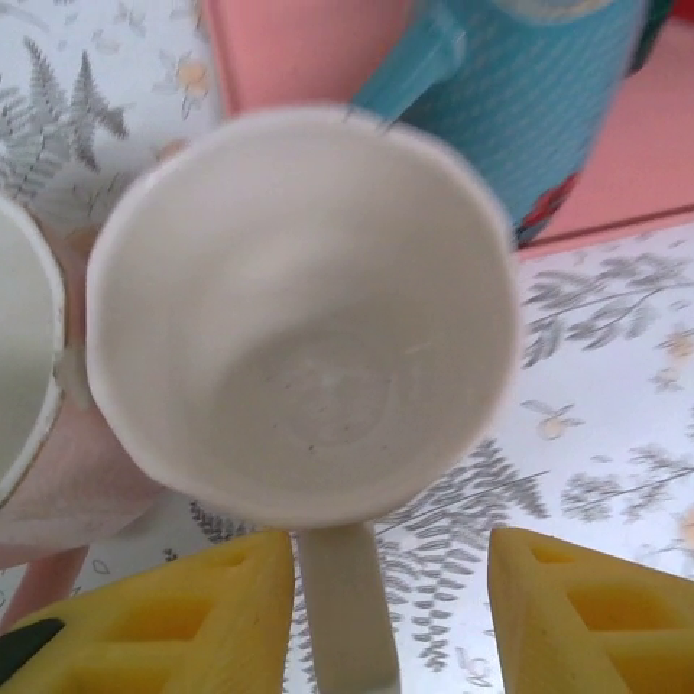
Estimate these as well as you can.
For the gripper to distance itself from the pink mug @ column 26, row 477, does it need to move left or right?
right
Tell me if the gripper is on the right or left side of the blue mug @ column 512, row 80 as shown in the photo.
left
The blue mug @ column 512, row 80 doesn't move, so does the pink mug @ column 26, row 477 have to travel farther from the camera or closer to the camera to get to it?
farther
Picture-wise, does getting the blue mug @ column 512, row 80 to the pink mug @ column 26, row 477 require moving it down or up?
down
